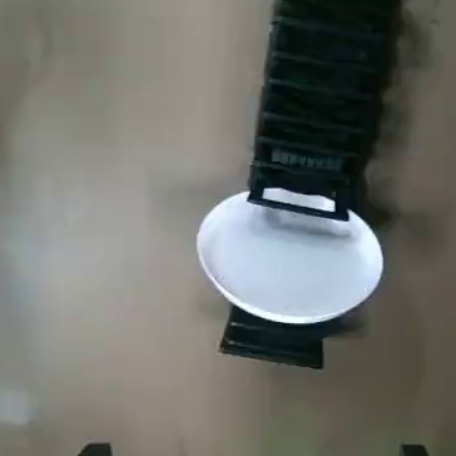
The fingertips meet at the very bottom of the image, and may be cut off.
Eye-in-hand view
Query: With respect to the gripper, is the dish rack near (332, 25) located on the left or on the right?
Result: right
Query: Compute the up-down displacement of the dish rack from the gripper's pointing axis in the gripper's frame.
Result: 263 mm up
Query: fingertips to the dish rack, forward component along the gripper's axis only?
Result: 347 mm
